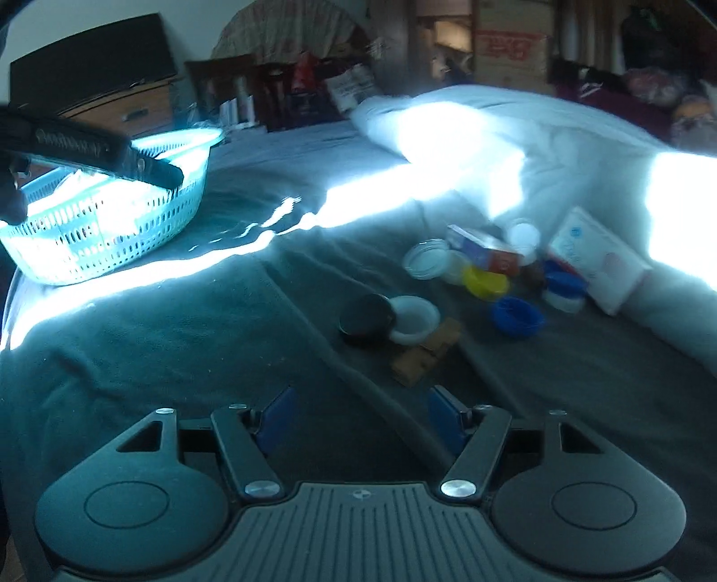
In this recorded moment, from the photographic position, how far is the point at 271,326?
0.795 feet

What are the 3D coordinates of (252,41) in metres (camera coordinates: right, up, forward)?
(-0.693, 1.720, 1.515)

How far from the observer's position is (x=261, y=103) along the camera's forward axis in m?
1.720

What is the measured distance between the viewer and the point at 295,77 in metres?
1.810

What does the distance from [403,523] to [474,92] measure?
1004 millimetres

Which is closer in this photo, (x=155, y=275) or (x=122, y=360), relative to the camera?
(x=122, y=360)

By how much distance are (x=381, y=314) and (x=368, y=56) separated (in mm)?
2494

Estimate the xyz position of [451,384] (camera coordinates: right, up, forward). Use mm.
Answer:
(56, -45, 201)

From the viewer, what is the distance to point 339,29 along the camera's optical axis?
1.883 m

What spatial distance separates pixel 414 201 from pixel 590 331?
296 mm

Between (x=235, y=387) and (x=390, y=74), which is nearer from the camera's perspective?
(x=235, y=387)

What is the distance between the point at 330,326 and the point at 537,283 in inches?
8.11

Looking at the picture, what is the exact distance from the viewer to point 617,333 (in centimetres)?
23.5

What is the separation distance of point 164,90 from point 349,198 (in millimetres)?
1337

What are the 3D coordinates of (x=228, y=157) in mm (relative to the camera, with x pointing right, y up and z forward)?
(-329, 383, 721)

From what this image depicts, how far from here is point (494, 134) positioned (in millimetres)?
432

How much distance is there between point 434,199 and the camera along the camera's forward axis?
45.4 cm

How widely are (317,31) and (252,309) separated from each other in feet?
8.362

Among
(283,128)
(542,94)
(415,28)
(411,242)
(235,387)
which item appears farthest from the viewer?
(415,28)

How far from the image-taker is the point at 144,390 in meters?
0.190

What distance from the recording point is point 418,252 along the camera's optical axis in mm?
308

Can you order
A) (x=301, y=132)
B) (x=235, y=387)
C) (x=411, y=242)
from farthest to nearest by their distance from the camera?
1. (x=301, y=132)
2. (x=411, y=242)
3. (x=235, y=387)

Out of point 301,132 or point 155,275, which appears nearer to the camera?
point 155,275
